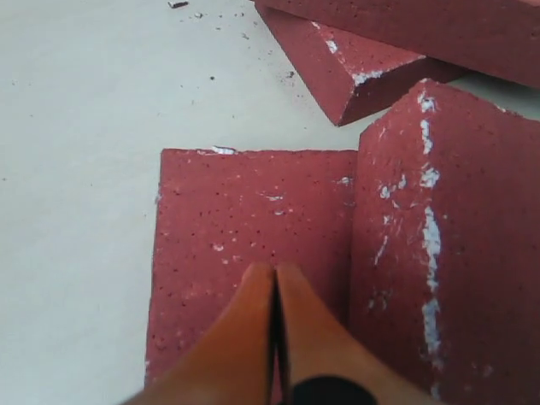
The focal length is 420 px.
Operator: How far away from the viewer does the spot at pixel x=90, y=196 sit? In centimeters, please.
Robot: About 24.1 centimeters.
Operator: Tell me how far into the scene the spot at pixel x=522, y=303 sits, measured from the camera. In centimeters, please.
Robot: That's 12.9 centimeters.
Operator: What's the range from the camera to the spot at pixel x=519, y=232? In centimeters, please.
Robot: The depth is 13.9 centimeters.
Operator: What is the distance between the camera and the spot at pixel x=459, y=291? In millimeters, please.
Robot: Maybe 123 millimeters.
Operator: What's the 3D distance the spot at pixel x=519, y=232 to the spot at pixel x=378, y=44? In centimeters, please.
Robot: About 15.0 centimeters apart.
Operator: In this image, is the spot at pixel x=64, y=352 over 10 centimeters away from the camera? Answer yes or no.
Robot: yes
